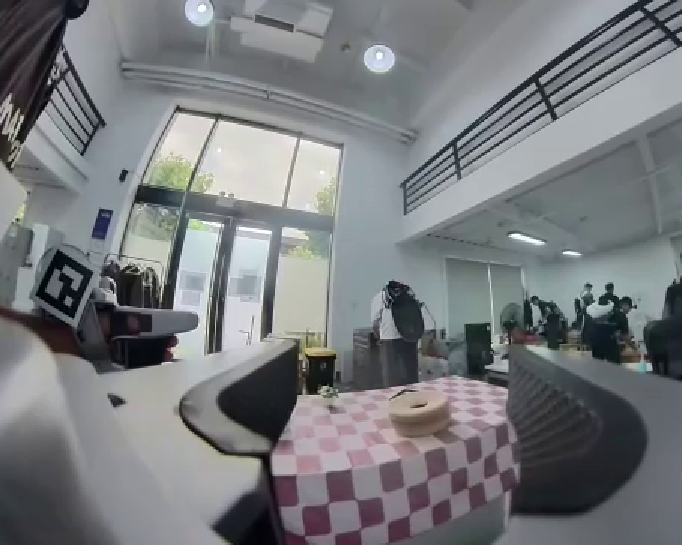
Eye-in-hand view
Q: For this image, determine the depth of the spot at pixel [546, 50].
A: 1.12m
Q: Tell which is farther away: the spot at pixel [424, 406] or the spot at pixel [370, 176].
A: the spot at pixel [370, 176]
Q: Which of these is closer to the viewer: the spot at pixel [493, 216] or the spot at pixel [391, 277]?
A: the spot at pixel [493, 216]
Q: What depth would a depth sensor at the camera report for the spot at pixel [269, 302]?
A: 3.69m
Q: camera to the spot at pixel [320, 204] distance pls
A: 4.08m
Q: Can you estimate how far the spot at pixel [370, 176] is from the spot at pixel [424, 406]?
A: 4.18m
